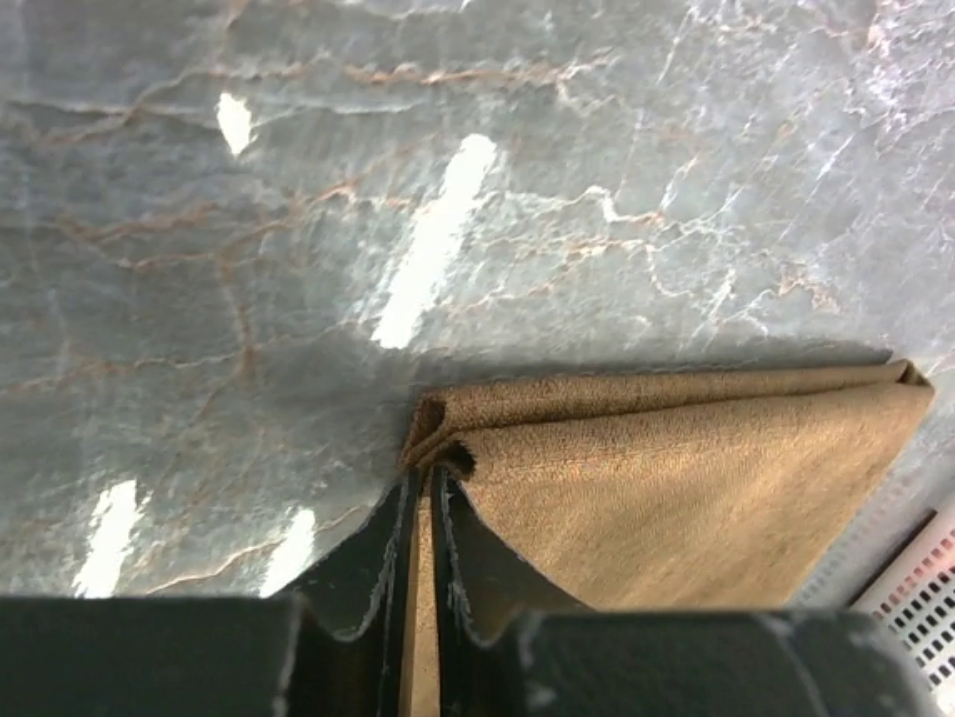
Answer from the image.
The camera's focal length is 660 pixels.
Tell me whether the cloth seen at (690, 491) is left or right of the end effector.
right
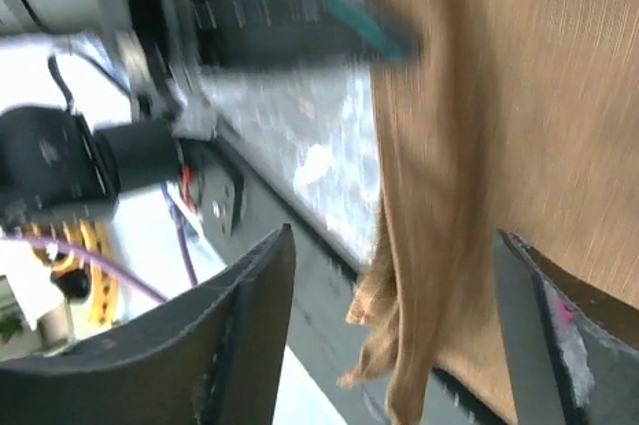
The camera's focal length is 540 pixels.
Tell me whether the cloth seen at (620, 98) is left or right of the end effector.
right
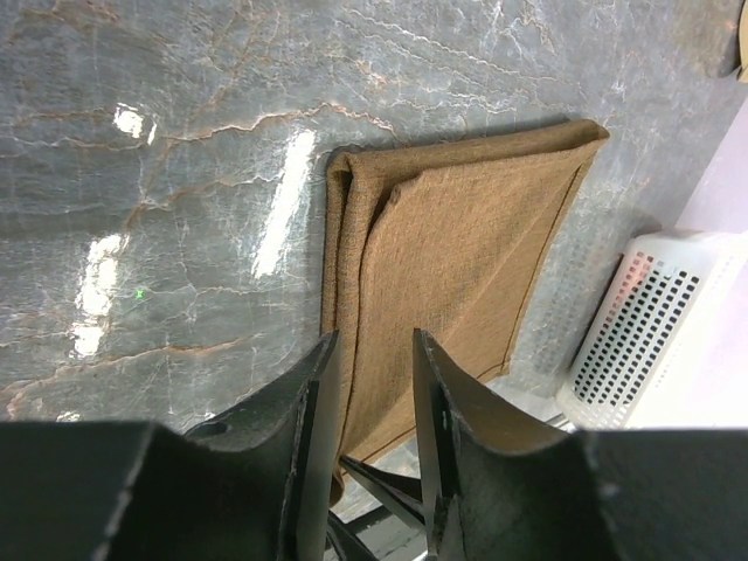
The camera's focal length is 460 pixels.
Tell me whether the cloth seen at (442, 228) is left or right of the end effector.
right
